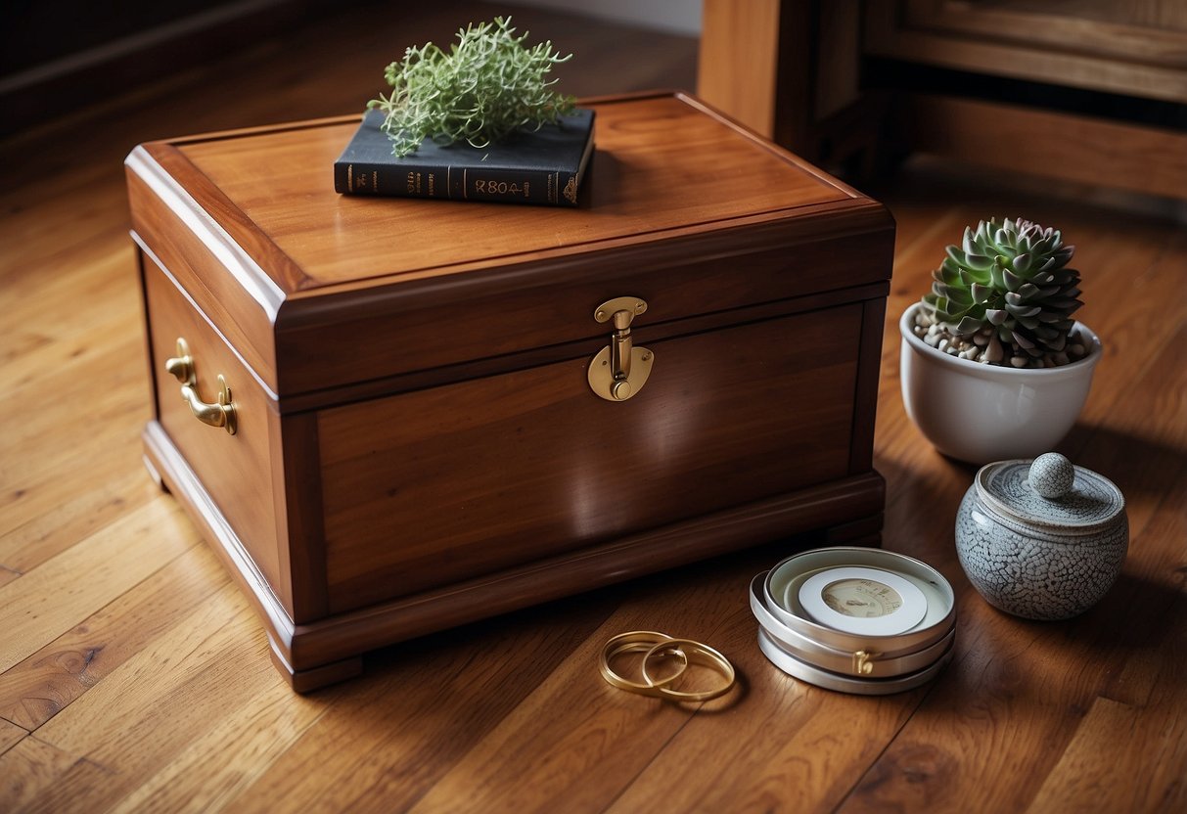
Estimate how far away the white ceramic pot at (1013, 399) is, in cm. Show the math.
Opposite edges: (900, 357), (1101, 357)
Physical size ≈ 22.3 cm
Size in pixels = 1101 - 900 = 201 px
Focal length ≈ 1350 px
Depth = focal length * physical size / size in pixels = 1350 * 22.3 / 201 = 149.8 cm
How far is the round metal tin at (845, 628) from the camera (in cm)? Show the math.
Opposite edges: (758, 595), (954, 605)
Physical size ≈ 18.1 cm
Size in pixels = sqrt((954 - 758)^2 + (605 - 595)^2) = 196 px
Depth = focal length * physical size / size in pixels = 1350 * 18.1 / 196 = 124.7 cm
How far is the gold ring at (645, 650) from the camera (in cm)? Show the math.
Opposite edges: (599, 663), (687, 663)
Physical size ≈ 8.2 cm
Size in pixels = 687 - 599 = 88 px
Depth = focal length * physical size / size in pixels = 1350 * 8.2 / 88 = 125.8 cm
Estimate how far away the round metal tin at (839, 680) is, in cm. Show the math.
Opposite edges: (758, 643), (951, 657)
Physical size ≈ 17.3 cm
Size in pixels = sqrt((951 - 758)^2 + (657 - 643)^2) = 194 px
Depth = focal length * physical size / size in pixels = 1350 * 17.3 / 194 = 120.4 cm
